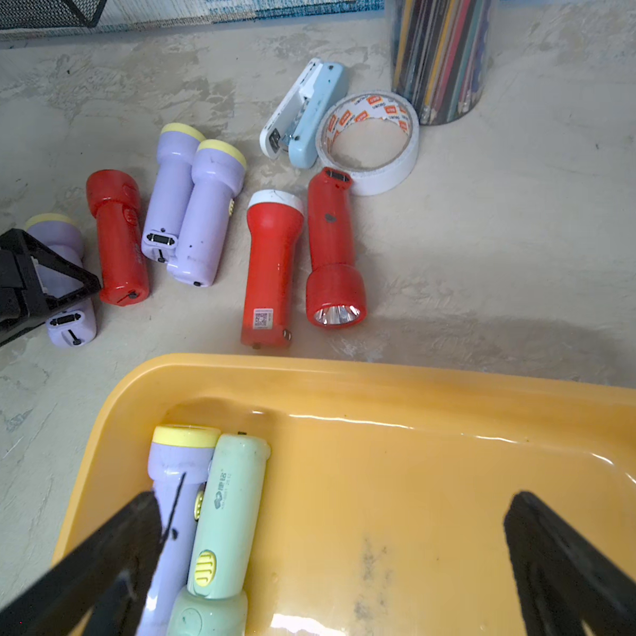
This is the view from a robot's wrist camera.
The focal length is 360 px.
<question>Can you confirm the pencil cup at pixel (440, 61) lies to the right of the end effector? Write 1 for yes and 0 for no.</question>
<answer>1</answer>
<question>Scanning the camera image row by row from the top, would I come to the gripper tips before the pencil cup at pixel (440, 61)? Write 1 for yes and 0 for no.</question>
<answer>0</answer>
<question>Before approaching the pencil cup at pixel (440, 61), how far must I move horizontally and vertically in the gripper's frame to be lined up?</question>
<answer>8.0 cm to the right, then 12.9 cm up</answer>
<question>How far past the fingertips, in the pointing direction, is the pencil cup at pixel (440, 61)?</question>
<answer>27.3 cm</answer>
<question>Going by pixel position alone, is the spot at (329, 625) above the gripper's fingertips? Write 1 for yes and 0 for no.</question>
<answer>0</answer>
